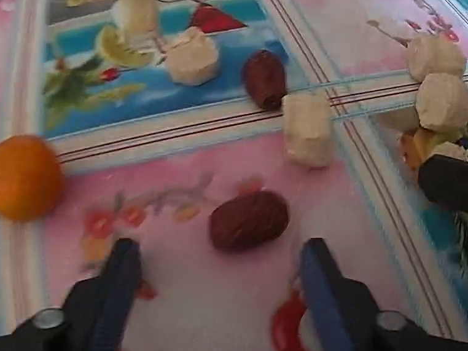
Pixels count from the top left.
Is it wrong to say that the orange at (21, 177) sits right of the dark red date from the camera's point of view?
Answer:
Yes.
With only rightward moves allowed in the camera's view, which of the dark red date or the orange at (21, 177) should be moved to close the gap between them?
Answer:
The orange.
